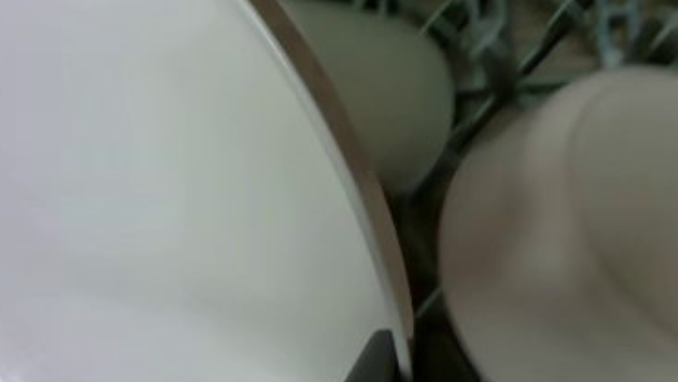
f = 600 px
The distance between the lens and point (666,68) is 22 centimeters.
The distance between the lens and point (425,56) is 22 centimeters.
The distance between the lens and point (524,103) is 24 centimeters.
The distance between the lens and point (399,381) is 8 centimeters.
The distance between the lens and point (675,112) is 15 centimeters.
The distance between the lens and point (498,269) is 15 centimeters.
